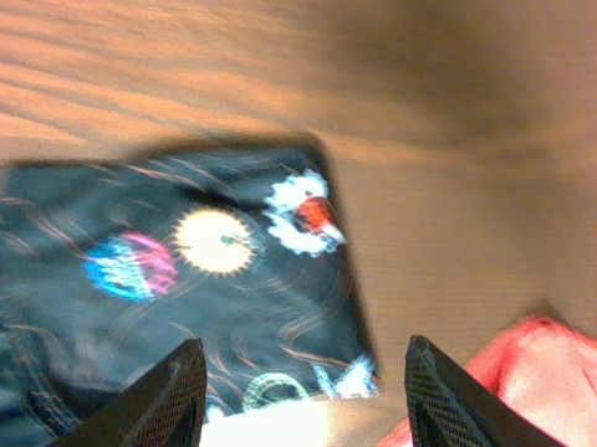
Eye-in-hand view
<question>Please report the distance between the lens and the surface at 556,147. In centimeters, please.</question>
<answer>about 28.6 cm</answer>
<question>Estimate how far from the lens the surface at 575,72 is. In centimeters, please.</question>
<answer>about 28.2 cm</answer>
<question>What's the length of the vector from the surface at 587,140 to the surface at 282,137 in centimeters?</question>
<answer>about 22.2 cm</answer>
<question>In three-dimensional space, how far apart are the surface at 575,72 and the surface at 289,149 in centimeters?</question>
<answer>about 21.3 cm</answer>
<question>Say the depth of the surface at 327,396. In centimeters, please.</question>
<answer>about 28.4 cm</answer>
<question>What is the distance between the surface at 327,396 and the surface at 556,147, measured point to point in centimeters?</question>
<answer>about 24.2 cm</answer>
